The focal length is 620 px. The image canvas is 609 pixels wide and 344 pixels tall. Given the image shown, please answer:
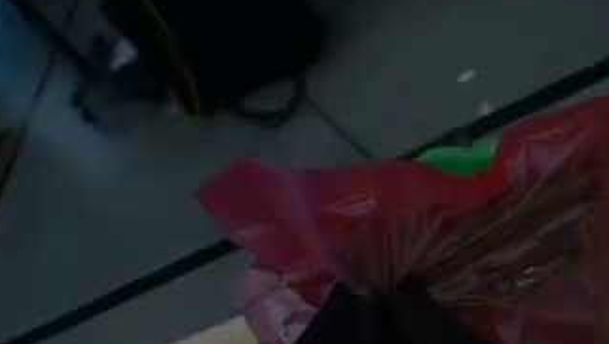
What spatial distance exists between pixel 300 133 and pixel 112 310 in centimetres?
81.6

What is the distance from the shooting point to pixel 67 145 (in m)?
2.887

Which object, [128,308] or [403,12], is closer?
[128,308]

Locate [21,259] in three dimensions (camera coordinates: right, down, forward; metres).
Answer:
(-1.102, 0.342, 2.414)

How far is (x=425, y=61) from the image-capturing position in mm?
1940

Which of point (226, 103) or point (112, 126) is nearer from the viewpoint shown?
point (226, 103)

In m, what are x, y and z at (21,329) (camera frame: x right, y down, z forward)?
(-0.967, 0.541, 2.105)

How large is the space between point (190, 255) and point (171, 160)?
0.533 metres

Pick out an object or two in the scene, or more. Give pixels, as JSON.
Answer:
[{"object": "pinkish-red packet", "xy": [473, 236]}]

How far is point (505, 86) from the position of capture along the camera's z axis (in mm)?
1697

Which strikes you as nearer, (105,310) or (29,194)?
(105,310)

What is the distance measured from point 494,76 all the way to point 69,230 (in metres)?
1.649

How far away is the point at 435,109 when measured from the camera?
1.774m

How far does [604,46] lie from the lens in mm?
1609

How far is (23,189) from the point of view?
110.85 inches

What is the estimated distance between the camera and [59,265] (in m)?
2.253

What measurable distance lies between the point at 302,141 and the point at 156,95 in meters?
1.015

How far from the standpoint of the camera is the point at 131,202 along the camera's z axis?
89.73 inches
